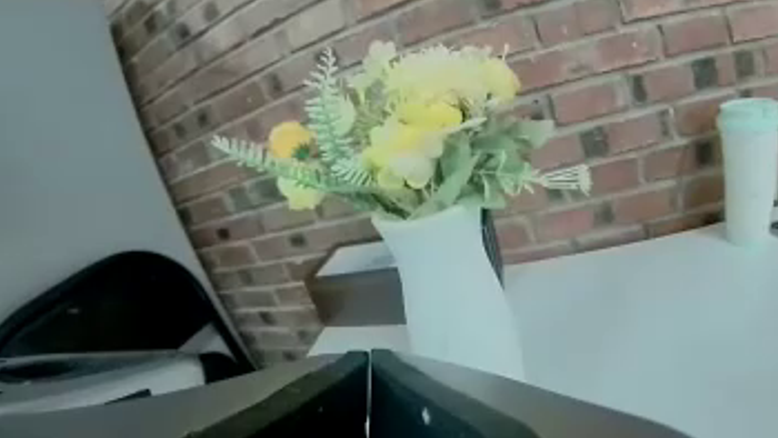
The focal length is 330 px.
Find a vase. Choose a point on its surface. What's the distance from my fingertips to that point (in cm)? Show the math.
Where the fingertips would meet: at (343, 348), depth ≈ 10.7 cm
Vase: at (454, 290), depth ≈ 22.1 cm
Ahead = object depth - fingertip depth = 22.1 - 10.7 = 11.4 cm
Right of the fingertips ≈ 6.9 cm
Down from the fingertips ≈ 1.5 cm
Total distance = √(ahead² + right² + down²) = √(11.4² + 6.9² + 1.5²) = 13.4 cm
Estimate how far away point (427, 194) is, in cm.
20.5
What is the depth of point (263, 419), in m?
0.065
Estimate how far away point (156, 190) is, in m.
0.599
